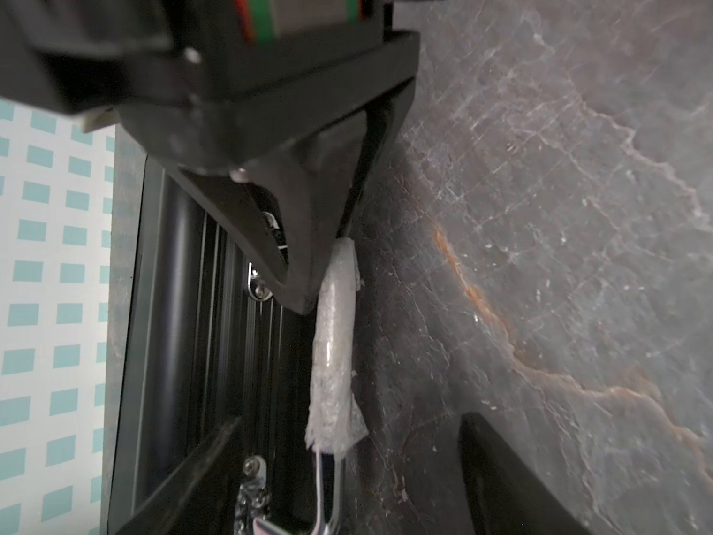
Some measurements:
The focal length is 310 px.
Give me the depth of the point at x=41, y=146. approximately 50.7 cm
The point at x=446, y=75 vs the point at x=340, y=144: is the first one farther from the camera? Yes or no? yes
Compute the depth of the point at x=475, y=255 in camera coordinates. approximately 16.1 cm
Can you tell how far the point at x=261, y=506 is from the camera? approximately 12.5 cm
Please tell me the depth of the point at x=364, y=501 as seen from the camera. approximately 18.8 cm
